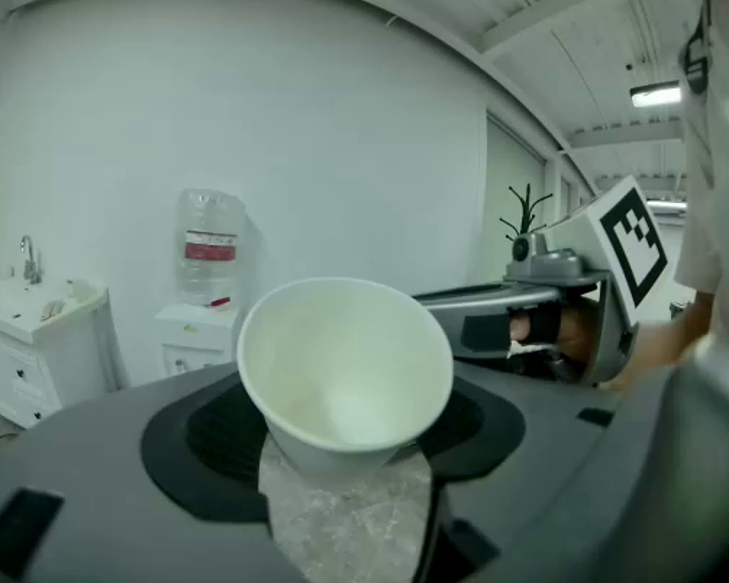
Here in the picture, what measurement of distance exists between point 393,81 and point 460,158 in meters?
0.682

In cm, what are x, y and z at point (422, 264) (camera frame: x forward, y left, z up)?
(137.2, -36.9, 16.4)

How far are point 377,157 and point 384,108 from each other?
1.056 feet

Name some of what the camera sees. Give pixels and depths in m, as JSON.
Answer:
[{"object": "white cup", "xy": [342, 366], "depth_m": 0.094}]

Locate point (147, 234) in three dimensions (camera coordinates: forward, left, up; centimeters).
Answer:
(67.8, 96.9, 22.4)

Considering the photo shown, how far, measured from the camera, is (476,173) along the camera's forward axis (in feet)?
4.599

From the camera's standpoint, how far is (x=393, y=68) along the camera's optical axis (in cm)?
94.2

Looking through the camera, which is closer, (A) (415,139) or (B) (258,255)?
(B) (258,255)

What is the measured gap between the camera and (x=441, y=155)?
123.7 centimetres

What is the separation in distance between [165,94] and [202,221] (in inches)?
29.97

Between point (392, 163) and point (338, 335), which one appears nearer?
point (338, 335)

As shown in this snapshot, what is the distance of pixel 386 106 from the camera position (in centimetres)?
99.7

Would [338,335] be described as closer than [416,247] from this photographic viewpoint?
Yes

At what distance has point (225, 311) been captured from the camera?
2.542 feet

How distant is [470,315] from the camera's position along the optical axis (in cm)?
11.3

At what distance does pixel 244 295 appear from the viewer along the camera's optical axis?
95.3 cm

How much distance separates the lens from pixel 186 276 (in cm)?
61.9

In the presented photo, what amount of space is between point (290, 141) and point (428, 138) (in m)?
0.864
